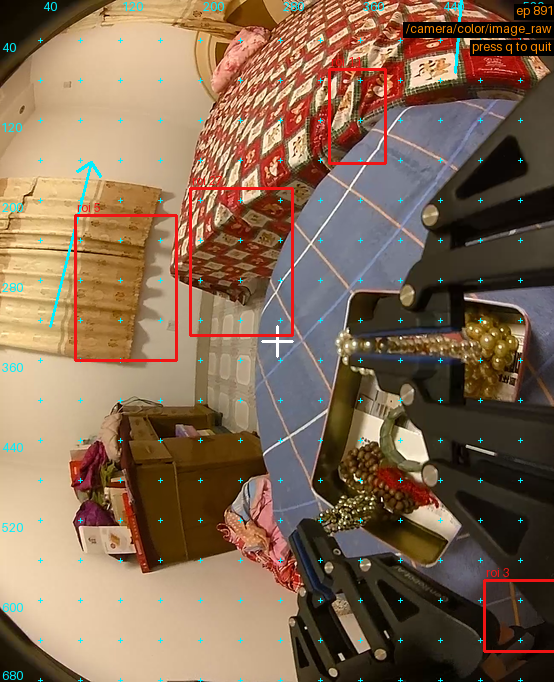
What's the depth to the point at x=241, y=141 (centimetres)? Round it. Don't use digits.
Sixty-one centimetres.
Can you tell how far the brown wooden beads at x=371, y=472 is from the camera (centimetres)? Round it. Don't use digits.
Twenty-two centimetres.
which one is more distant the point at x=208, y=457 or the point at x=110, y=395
The point at x=110, y=395.
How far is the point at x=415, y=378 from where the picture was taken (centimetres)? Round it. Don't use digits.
Eight centimetres.
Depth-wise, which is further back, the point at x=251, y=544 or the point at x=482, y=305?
The point at x=251, y=544.
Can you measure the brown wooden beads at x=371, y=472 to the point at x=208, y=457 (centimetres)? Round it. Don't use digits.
One hundred five centimetres.
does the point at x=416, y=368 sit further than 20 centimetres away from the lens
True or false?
False.
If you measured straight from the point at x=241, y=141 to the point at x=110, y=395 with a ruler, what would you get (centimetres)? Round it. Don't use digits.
One hundred ninety-eight centimetres.
